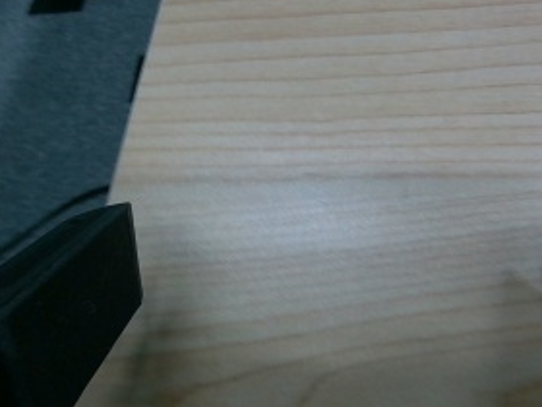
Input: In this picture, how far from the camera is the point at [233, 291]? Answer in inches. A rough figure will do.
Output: 4 in.
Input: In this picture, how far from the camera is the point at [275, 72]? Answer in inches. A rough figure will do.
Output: 5 in.
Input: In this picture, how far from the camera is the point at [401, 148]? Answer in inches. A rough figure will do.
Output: 5 in.
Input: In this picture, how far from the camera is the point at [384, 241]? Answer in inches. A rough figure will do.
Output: 4 in.
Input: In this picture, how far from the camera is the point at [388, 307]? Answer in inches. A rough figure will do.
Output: 4 in.
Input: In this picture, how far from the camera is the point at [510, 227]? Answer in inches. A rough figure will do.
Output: 4 in.
